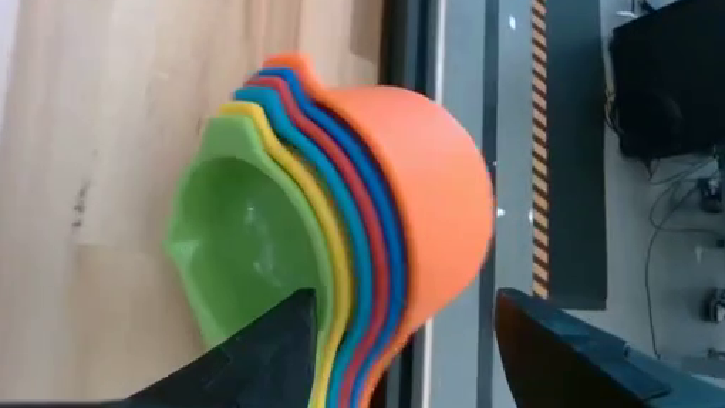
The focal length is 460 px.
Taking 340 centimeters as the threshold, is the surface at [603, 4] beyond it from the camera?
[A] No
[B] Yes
[A]
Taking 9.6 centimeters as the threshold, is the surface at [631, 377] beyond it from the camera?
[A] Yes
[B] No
[B]
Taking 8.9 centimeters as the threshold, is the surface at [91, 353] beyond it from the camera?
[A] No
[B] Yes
[B]
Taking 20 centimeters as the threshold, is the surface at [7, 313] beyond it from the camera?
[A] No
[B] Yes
[A]
